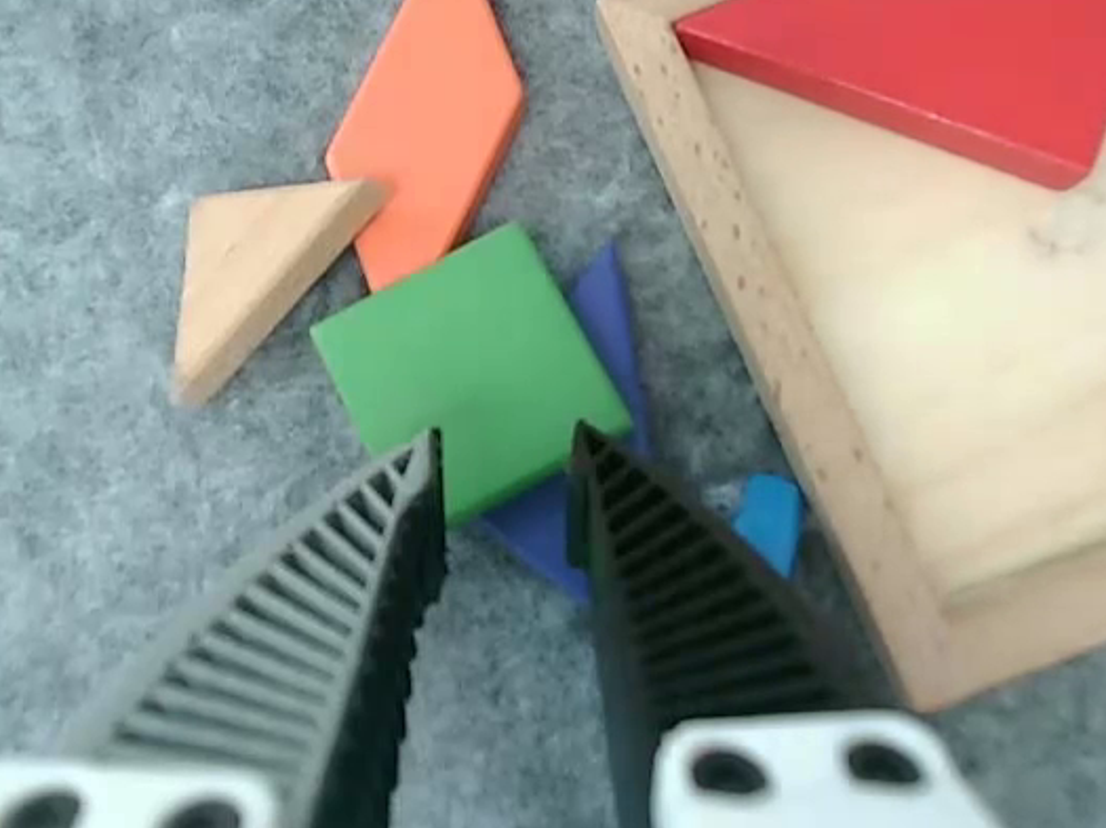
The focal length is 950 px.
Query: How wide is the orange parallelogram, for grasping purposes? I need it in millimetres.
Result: 27mm
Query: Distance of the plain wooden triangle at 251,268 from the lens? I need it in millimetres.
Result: 153mm
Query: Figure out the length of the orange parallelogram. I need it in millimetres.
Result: 49mm
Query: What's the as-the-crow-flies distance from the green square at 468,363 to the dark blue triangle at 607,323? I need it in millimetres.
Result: 24mm
